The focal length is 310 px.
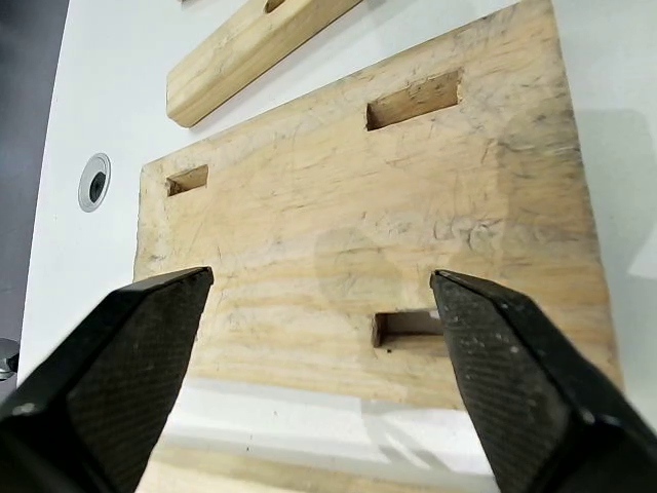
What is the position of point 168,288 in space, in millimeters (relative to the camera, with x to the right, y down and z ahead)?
(-39, 6, 76)

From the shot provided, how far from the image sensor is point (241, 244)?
0.528ft

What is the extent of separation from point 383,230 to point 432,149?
0.036m

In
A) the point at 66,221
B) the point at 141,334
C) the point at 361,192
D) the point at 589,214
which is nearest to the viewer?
the point at 141,334

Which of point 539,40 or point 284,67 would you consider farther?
point 284,67

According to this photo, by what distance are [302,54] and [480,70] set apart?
4.85 inches

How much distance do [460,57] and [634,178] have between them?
0.076 m

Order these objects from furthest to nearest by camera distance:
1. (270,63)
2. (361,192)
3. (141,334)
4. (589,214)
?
(270,63) → (361,192) → (589,214) → (141,334)

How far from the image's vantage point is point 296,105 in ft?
0.516

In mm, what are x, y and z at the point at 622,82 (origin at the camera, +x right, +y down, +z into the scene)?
(110, -67, 114)

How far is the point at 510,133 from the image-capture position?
0.107 meters

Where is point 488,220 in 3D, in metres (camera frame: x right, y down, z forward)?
(0.054, -0.015, 0.106)

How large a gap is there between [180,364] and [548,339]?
8.4 centimetres

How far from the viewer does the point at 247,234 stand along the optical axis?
160mm

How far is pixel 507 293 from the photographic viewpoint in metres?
0.070

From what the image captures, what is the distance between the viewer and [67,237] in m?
0.314

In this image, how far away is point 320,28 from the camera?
189 mm

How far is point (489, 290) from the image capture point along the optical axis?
0.072 meters

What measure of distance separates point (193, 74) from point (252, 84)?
4.1cm

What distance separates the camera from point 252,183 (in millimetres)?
164

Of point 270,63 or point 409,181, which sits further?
point 270,63

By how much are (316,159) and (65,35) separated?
0.484 metres

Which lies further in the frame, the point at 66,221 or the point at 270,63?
the point at 66,221
